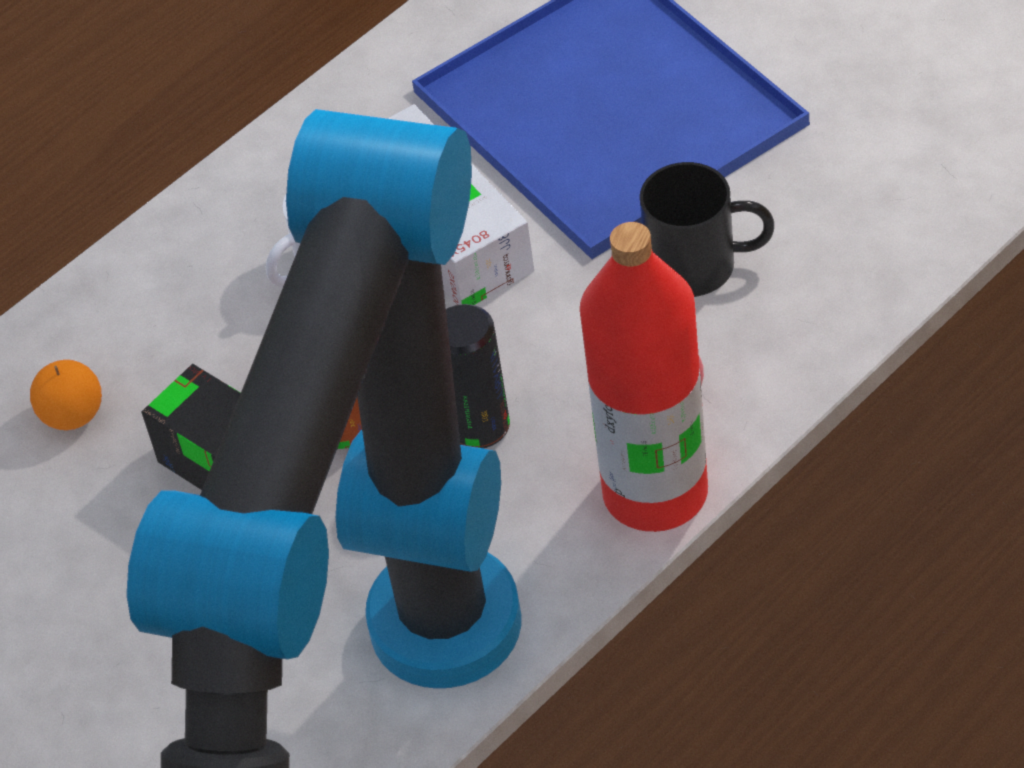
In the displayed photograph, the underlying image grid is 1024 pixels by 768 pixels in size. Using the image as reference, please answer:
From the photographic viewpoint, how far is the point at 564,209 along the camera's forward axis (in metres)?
2.44

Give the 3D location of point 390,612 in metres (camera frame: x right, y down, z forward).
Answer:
(-0.096, 0.181, 2.145)

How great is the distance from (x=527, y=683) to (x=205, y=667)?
0.48m

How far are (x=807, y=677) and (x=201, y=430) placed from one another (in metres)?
1.17

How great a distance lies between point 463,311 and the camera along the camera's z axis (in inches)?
86.79

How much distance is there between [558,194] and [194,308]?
0.34 meters

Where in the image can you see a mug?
(697,223)

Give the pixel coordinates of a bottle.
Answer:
[645, 386]

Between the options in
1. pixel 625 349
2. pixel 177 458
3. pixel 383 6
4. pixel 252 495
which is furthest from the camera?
pixel 383 6

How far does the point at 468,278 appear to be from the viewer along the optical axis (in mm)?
2356

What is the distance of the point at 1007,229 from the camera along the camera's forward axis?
2.38 metres

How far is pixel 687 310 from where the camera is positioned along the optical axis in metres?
2.04

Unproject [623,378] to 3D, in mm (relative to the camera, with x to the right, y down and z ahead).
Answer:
(85, -4, 2061)

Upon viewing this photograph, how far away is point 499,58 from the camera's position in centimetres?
257.5

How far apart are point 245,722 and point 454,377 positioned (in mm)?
556

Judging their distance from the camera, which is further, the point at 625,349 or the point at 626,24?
the point at 626,24

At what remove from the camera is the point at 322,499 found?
7.437 feet

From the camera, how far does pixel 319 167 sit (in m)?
1.79

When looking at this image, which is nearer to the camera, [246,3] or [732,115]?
[732,115]
